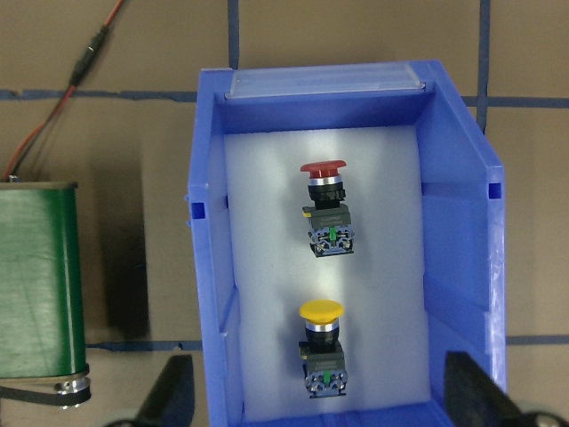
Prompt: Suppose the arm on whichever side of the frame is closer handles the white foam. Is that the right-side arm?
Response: yes

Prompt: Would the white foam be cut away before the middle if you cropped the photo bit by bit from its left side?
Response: no

